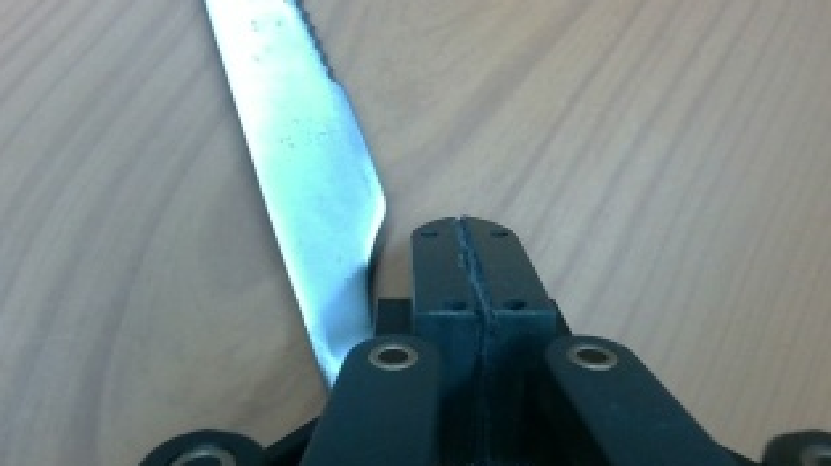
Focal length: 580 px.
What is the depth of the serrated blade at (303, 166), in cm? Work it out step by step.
True span ≈ 2.1 cm
Endpoints: (260, 181), (365, 146)
Apparent span = √((365 - 260)² + (181 - 146)²) = 111 px
Distance = focal length × true span / apparent span = 580 × 2.1 / 111 = 11.0 cm
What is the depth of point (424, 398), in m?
0.066
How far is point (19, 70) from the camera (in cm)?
10.3
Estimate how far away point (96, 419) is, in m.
0.098
